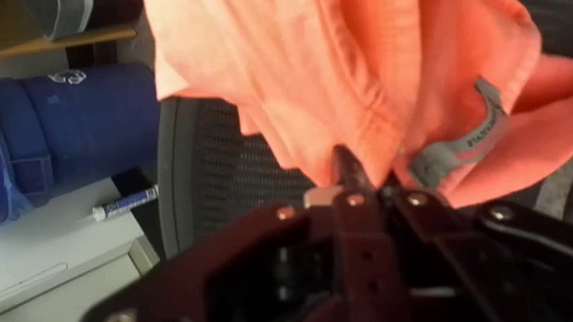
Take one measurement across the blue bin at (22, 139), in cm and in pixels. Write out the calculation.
True size ≈ 45.0 cm
Opposite edges: (32, 78), (45, 202)
Size in pixels = √((45 − 32)² + (202 − 78)²) = 125 px
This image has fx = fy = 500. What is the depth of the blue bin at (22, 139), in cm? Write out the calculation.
Distance from the camera = focal length × true size / size in pixels = 500 × 45.0 / 125 = 180.0 cm
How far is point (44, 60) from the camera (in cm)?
215.2
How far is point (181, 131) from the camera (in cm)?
29.3
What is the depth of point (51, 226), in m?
2.12
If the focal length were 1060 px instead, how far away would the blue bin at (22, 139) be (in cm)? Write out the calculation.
Distance from the camera = focal length × true size / size in pixels = 1060 × 45.0 / 125 = 381.6 cm
